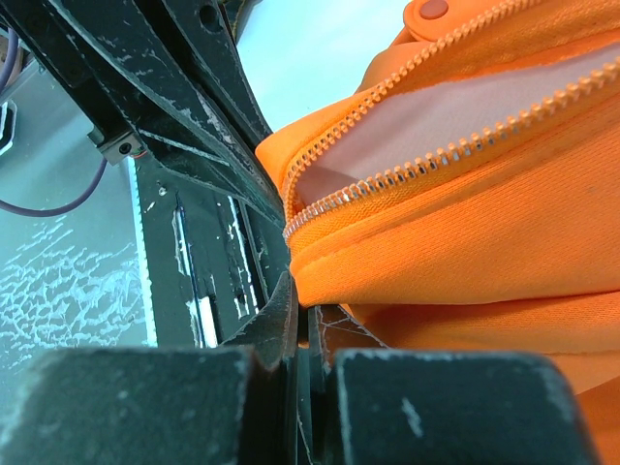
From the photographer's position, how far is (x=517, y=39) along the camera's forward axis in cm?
10.5

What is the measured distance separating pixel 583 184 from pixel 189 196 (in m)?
0.341

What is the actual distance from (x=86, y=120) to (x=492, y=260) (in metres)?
0.564

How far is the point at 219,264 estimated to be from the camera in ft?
1.111

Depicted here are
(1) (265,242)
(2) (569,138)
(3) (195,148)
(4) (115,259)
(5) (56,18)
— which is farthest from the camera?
(4) (115,259)

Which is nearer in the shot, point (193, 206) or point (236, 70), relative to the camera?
point (236, 70)

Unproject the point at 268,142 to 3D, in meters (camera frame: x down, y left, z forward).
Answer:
(-0.032, 0.014, 0.132)

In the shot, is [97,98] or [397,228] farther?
[97,98]

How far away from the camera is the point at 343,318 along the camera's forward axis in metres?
0.097

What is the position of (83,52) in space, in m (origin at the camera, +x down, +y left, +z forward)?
(-0.062, 0.078, 0.128)

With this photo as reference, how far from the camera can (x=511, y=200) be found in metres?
0.098

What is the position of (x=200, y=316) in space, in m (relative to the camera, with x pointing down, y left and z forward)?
(0.073, 0.097, 0.333)

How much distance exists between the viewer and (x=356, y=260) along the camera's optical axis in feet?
0.343

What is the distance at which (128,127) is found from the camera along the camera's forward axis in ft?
0.562

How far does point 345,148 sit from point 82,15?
0.086 meters

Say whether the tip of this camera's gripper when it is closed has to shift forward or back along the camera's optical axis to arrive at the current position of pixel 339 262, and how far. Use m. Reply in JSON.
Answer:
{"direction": "back", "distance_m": 0.044}

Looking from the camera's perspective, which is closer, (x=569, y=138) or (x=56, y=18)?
(x=569, y=138)

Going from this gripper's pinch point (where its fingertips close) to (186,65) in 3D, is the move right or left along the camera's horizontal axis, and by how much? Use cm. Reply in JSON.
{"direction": "left", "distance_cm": 4.2}

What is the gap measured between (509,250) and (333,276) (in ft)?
0.162

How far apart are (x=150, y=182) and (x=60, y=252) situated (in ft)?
0.539

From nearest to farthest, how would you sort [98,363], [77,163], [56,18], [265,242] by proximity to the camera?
[98,363] < [56,18] < [265,242] < [77,163]

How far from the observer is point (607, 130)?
89 millimetres

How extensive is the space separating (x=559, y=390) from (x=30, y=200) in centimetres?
65.3

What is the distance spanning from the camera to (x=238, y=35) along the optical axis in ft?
1.342

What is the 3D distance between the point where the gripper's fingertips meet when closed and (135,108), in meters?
0.096

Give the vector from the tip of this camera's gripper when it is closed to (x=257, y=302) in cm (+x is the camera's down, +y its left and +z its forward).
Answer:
(4.0, 4.2, 16.3)

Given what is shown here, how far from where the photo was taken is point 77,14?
10.8 cm
